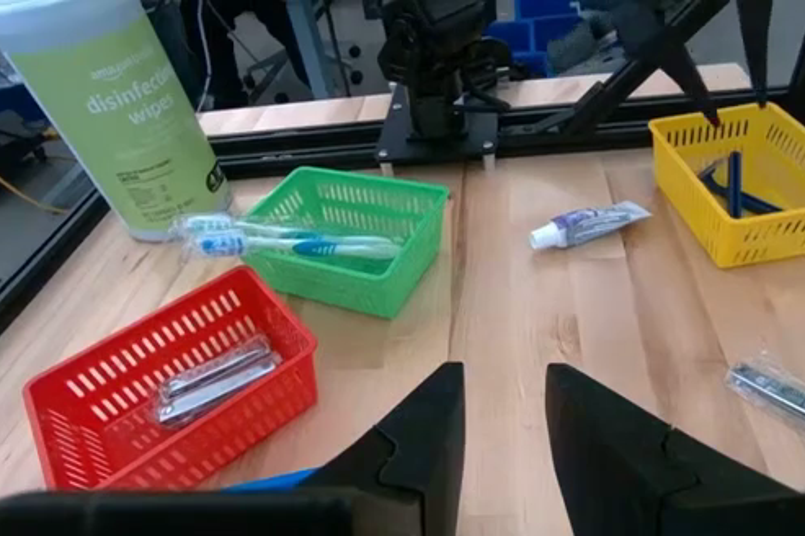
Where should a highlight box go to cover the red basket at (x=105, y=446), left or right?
left
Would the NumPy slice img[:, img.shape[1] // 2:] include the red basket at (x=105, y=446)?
no
